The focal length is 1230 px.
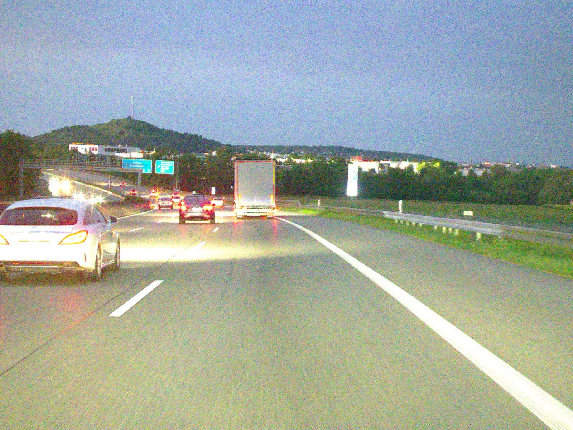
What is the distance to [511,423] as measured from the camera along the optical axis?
8222mm

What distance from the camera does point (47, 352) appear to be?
11676 millimetres

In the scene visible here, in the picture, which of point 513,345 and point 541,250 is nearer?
point 513,345

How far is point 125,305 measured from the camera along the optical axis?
54.1ft

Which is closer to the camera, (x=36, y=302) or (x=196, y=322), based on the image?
(x=196, y=322)

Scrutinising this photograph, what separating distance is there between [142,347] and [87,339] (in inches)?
36.1

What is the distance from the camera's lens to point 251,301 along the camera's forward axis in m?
17.4

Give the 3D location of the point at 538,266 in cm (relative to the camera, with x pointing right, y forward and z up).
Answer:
(534, 2594, -108)

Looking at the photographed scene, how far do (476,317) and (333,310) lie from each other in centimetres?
192

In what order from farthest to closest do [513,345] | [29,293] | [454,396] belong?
[29,293]
[513,345]
[454,396]

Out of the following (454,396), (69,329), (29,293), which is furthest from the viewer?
(29,293)

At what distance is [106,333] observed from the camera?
13.2m

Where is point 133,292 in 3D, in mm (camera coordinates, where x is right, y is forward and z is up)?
(-2336, 18793, -1172)

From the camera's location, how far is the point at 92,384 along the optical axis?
9.71 meters

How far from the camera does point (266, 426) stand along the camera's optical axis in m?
8.11

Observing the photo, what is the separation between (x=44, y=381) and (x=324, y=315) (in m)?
6.03

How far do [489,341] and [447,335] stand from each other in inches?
21.5

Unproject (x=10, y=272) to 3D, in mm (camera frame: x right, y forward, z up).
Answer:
(-4214, 18788, -868)

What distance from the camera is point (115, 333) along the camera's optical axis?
13248 mm

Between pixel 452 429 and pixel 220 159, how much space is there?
70313mm

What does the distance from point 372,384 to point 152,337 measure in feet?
12.2

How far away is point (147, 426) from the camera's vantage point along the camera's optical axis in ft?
26.3

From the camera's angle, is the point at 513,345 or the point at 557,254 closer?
the point at 513,345
